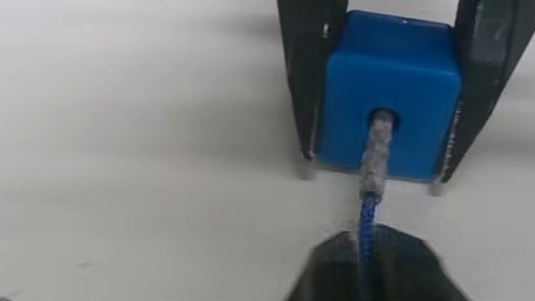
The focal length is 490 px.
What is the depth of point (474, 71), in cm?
10.6
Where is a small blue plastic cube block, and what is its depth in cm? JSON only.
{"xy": [390, 94], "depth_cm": 10.8}
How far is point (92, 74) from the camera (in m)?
0.150
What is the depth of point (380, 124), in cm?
11.0
